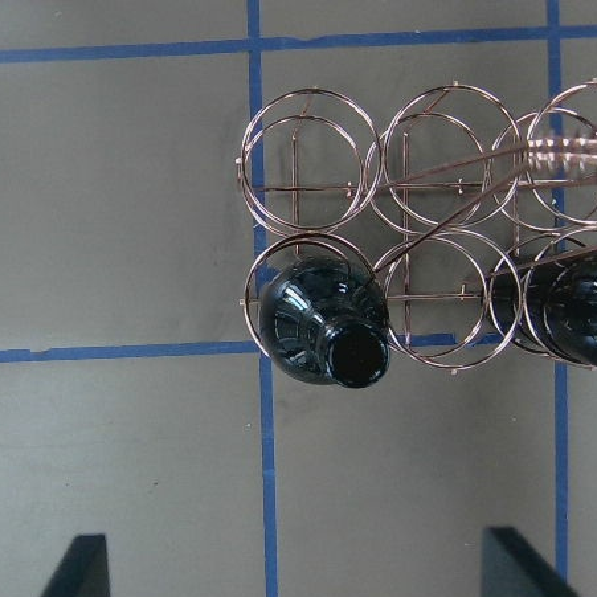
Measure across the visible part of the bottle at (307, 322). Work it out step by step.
Physical span ≈ 6.9 cm
Edge pixels: (260, 322), (387, 322)
Apparent span = 387 - 260 = 127 px
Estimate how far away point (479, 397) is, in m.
0.492
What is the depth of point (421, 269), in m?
0.486
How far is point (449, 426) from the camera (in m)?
0.494
